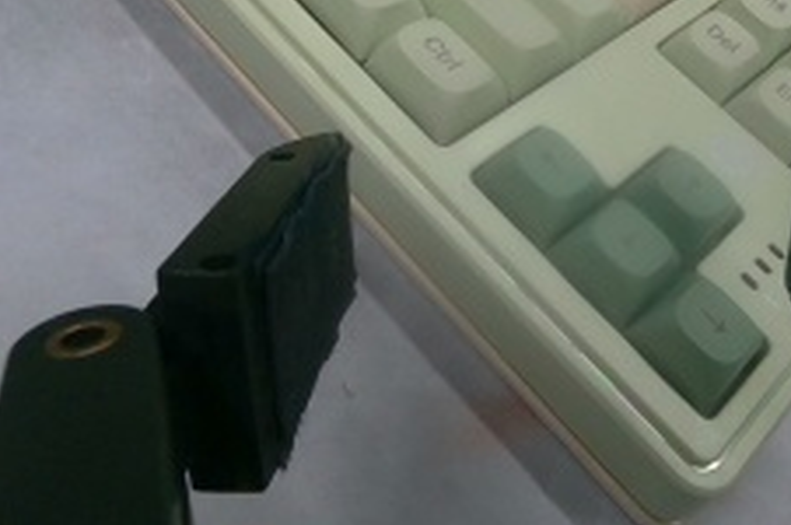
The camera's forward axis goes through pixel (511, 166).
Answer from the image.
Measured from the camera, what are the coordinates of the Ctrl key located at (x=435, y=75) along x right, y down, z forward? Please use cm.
[-1.4, -1.7, 13.8]
